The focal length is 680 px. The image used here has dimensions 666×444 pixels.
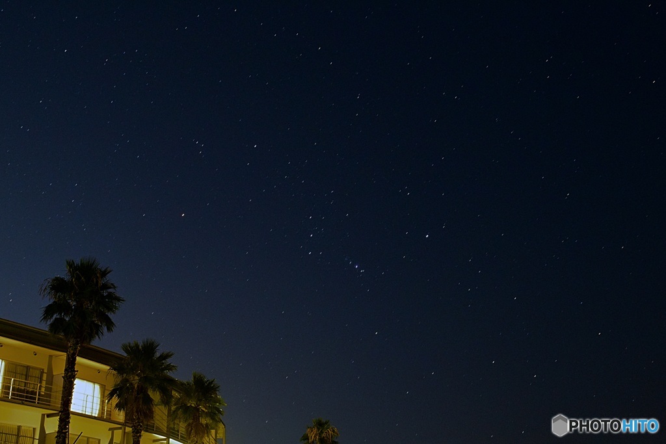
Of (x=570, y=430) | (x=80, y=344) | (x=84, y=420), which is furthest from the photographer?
(x=570, y=430)

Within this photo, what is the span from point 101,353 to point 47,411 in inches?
177

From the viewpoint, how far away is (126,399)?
105 ft

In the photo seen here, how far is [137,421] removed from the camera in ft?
104

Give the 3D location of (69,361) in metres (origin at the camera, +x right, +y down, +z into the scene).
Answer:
(-11.03, 5.82, 28.45)

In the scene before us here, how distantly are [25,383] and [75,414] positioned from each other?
2770mm

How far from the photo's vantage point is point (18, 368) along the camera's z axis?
105 feet

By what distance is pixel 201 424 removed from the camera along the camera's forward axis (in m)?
38.2

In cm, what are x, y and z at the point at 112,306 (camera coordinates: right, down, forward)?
(-971, 372, 2991)

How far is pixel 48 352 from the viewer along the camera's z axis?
1303 inches

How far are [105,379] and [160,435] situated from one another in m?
5.20

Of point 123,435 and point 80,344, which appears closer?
point 80,344

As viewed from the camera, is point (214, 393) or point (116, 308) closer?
point (116, 308)

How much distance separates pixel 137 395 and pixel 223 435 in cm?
1980

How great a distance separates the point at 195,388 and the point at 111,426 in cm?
504

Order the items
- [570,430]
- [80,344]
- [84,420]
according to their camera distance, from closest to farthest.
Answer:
[80,344] < [84,420] < [570,430]

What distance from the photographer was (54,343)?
3300 cm

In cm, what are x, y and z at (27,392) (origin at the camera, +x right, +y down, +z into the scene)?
(-1433, 799, 3192)

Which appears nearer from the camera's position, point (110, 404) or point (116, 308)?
point (116, 308)

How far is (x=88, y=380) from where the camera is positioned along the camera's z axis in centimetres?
3547

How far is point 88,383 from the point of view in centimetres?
3541

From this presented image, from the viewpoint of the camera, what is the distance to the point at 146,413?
3216 cm

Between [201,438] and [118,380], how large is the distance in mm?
5936
